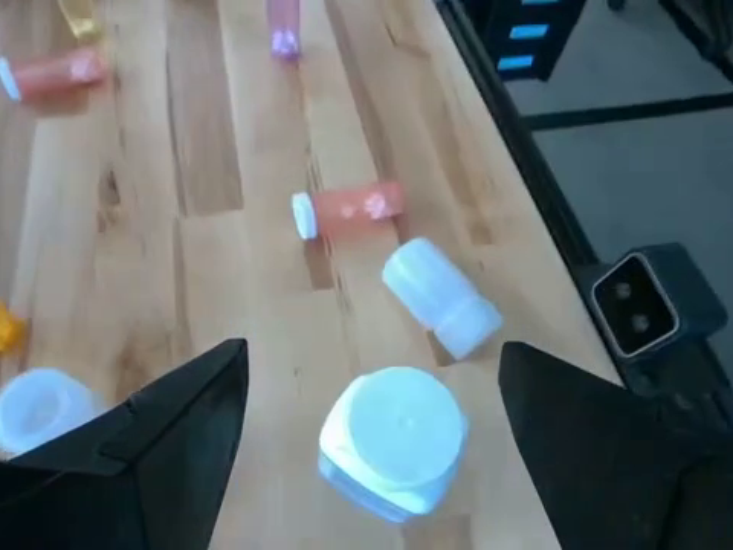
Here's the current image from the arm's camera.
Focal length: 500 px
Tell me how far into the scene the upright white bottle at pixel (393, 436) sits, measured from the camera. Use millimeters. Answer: Around 158 mm.
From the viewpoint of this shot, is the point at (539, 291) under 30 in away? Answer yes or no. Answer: Yes.
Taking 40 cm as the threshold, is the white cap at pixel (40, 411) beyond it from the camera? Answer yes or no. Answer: No.
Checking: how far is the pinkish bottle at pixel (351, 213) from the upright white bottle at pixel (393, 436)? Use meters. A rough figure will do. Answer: Around 0.17 m.
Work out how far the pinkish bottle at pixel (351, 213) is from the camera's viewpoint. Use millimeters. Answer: Around 299 mm.
